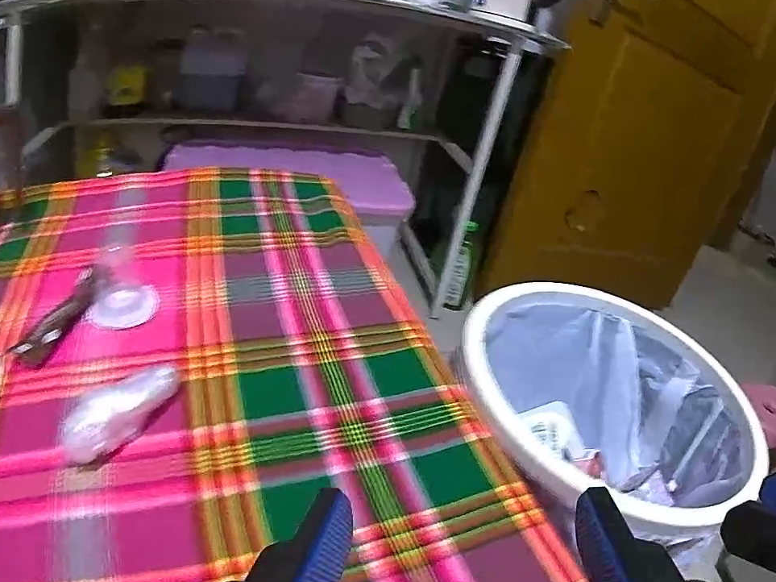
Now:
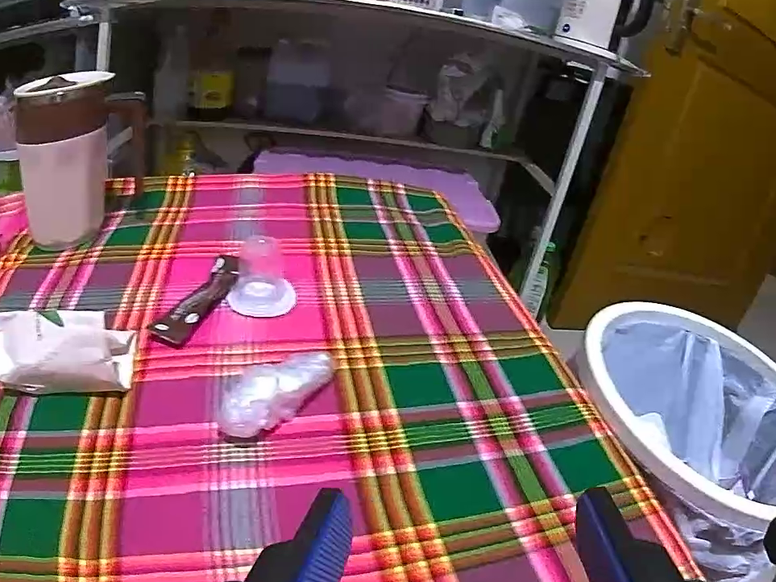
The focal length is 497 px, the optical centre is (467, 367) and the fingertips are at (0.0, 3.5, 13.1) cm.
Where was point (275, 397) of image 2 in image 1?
[113, 418]
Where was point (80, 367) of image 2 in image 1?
out of view
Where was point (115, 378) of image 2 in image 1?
out of view
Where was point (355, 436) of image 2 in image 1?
[199, 454]
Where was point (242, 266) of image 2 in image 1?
[108, 275]
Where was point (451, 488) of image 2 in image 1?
[293, 509]
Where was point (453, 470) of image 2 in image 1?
[298, 487]
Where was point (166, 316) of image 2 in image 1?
[28, 335]
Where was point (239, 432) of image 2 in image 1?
[79, 457]
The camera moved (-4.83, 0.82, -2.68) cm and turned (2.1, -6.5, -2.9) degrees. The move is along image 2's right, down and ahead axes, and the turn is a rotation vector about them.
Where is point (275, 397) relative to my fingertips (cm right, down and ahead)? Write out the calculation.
In image 1: (113, 418)
Lens distortion: too large to triangulate
Estimated depth: about 22.5 cm
Right of the camera: about -9.2 cm
Down from the camera: about 1.4 cm
Offset = (right, down, depth) - fingertips = (-9.2, 1.4, 22.5) - (0.0, 3.5, 13.1) = (-9.2, -2.1, 9.4) cm
Between the fingers? no
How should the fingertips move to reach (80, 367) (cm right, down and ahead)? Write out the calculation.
In image 1: out of view, so can't triangulate
Estimated depth: about 19.3 cm
Right of the camera: about -19.4 cm
Down from the camera: about 0.0 cm
Offset = (right, down, depth) - fingertips = (-19.4, 0.0, 19.3) - (0.0, 3.5, 13.1) = (-19.4, -3.5, 6.2) cm
Between the fingers? no
